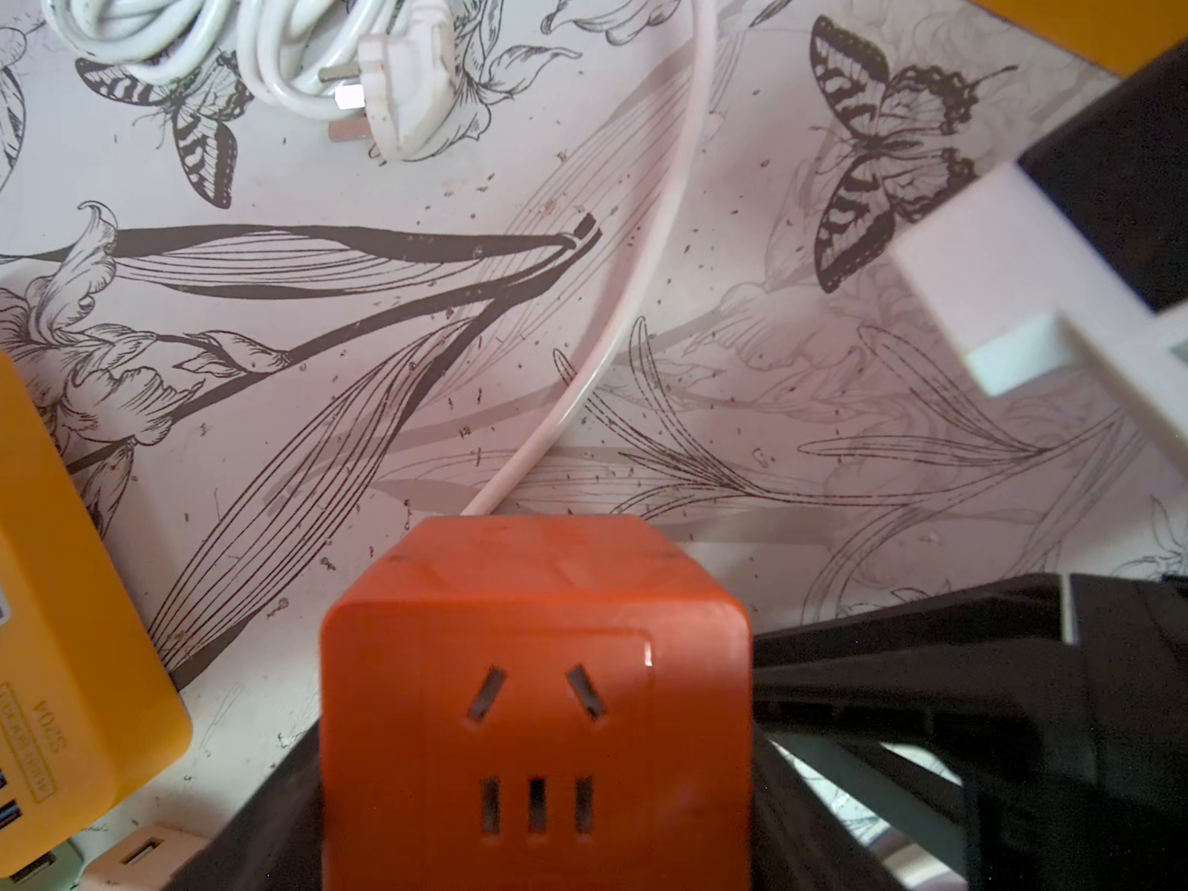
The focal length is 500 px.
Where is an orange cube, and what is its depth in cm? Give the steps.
Position in the image: (537, 696)
Edge pixels: (321, 703), (751, 703)
Size in the image = 751 − 321 = 430 px
Real size ≈ 5.7 cm
Distance = focal length × real size ÷ size in the image = 500 × 5.7 ÷ 430 = 6.6 cm
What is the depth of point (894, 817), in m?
0.117
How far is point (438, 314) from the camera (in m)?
0.177
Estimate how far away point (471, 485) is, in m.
0.170
